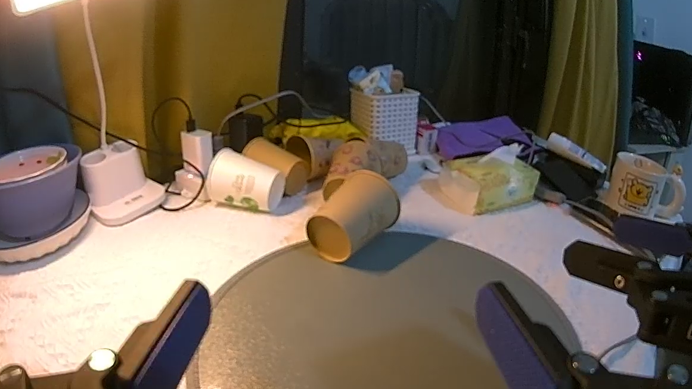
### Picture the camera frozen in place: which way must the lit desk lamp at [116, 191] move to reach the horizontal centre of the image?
right

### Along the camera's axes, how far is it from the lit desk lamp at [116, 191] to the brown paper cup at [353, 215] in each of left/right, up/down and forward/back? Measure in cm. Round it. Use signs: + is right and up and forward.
[30, -2, -8]

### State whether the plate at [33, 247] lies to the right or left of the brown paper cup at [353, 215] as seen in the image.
left

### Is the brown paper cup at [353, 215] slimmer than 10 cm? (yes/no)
yes

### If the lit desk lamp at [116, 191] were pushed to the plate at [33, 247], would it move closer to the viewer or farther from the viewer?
closer

